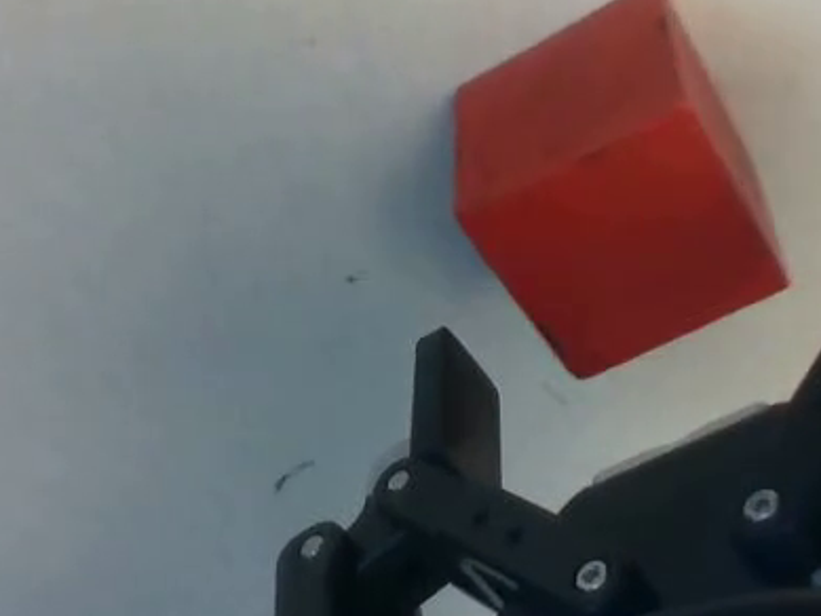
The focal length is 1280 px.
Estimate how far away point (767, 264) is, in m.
0.249
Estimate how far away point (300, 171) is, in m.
0.291
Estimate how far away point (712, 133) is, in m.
0.236
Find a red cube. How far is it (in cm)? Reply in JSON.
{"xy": [617, 178], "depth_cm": 23.5}
